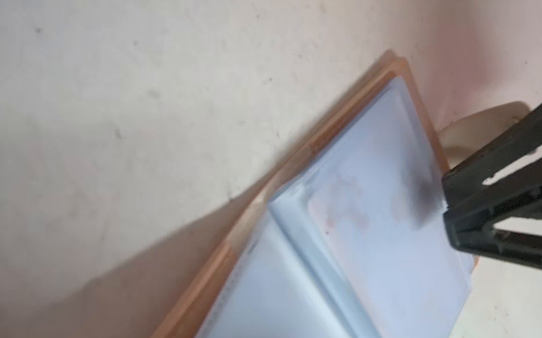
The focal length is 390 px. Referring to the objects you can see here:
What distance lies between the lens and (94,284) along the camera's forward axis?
0.088 meters

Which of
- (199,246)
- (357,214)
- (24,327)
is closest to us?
(24,327)

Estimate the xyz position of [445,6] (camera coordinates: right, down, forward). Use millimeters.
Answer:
(80, -69, 175)

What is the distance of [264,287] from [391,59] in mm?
94

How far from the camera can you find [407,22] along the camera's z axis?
0.509 ft

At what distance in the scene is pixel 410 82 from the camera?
155 mm

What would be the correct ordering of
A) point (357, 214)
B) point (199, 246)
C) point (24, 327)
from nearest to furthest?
point (24, 327)
point (199, 246)
point (357, 214)

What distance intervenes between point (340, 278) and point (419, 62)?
93 mm

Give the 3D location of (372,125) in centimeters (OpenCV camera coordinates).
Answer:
(3.7, -1.4, 13.8)

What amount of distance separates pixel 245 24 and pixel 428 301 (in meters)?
0.121

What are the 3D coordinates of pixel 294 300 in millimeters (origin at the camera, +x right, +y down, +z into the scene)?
(7, 37, 113)

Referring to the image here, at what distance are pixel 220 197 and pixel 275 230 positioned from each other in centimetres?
1.9

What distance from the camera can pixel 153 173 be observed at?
3.73 inches

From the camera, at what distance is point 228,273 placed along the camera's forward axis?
0.342 feet

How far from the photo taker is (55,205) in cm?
8.4

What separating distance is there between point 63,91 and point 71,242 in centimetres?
2.8

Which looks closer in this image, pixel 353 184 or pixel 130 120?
pixel 130 120

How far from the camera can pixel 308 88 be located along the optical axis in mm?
122

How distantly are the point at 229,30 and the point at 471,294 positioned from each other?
0.546 feet

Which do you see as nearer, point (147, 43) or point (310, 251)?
point (147, 43)

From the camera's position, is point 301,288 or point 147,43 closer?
point 147,43

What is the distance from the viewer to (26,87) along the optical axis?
82 millimetres

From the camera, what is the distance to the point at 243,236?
0.353 feet
